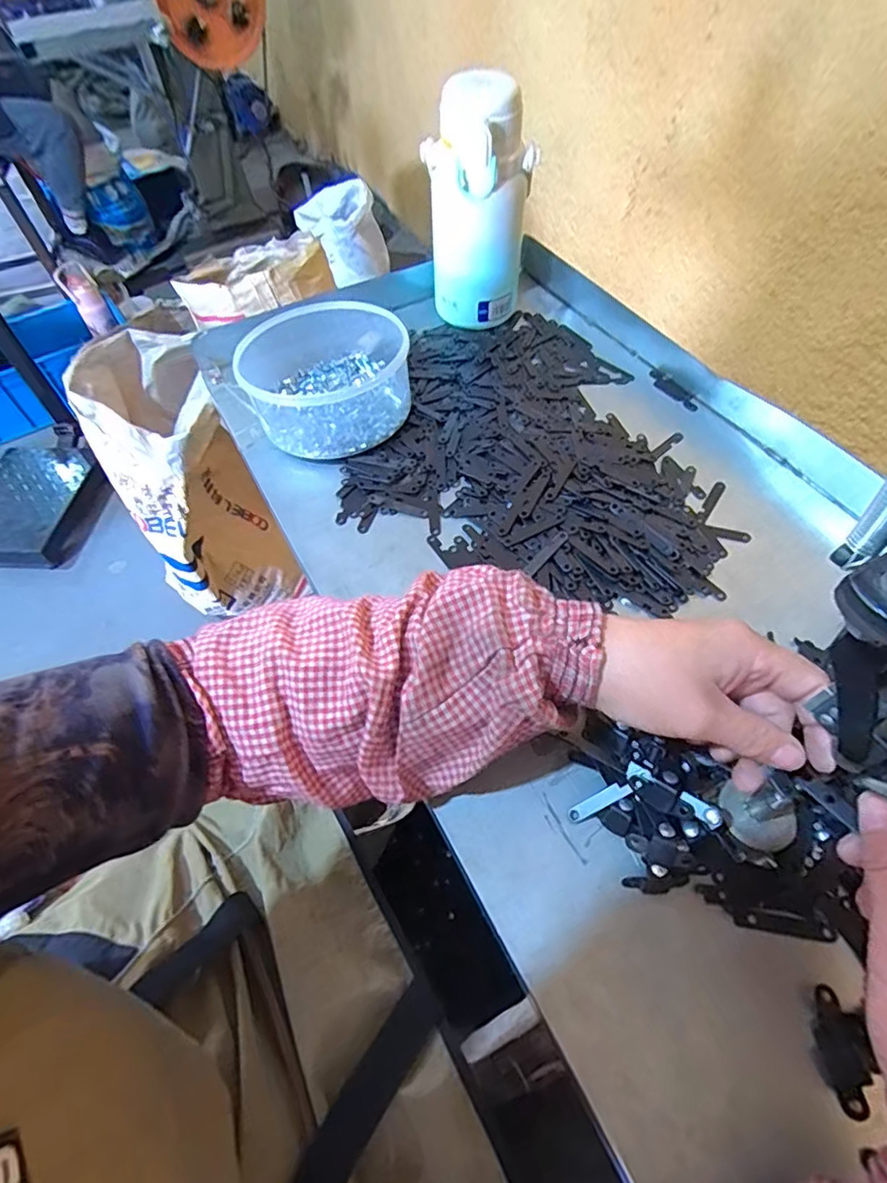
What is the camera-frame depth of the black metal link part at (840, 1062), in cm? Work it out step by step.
Edge pixels: (826, 985), (860, 1123)
Actual span across the view ≈ 6.5 cm
Span in the image = √((860 − 826)² + (1123 − 985)²) = 142 px
Focal length ≈ 550 px
Distance = focal length × actual span ÷ span in the image = 550 × 6.5 ÷ 142 = 25.2 cm
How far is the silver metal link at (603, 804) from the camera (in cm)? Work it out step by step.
Edge pixels: (569, 820), (630, 785)
Actual span across the view ≈ 4.0 cm
Span in the image = √((630 − 569)² + (820 − 785)²) = 70 px
Distance = focal length × actual span ÷ span in the image = 550 × 4.0 ÷ 70 = 31.4 cm
